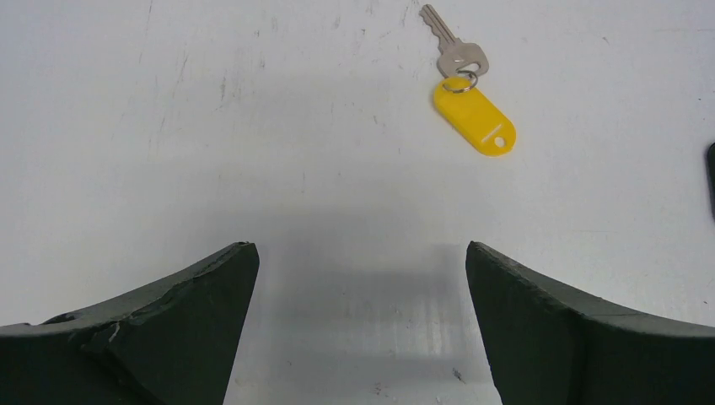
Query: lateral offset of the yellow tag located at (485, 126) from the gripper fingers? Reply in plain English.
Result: The sideways correction needed to align the end effector with the yellow tag located at (485, 126) is 6.2 centimeters right.
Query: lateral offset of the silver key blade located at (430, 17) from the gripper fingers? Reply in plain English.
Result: The sideways correction needed to align the end effector with the silver key blade located at (430, 17) is 4.0 centimeters right.
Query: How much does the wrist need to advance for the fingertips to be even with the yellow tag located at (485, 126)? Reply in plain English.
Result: The fingertips would draw even with the yellow tag located at (485, 126) after a forward move of 6.5 centimeters.
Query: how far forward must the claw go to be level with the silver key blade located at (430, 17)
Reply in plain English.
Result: Along the gripper's pointing direction, the silver key blade located at (430, 17) lies ahead of the fingertips by 13.4 centimeters.
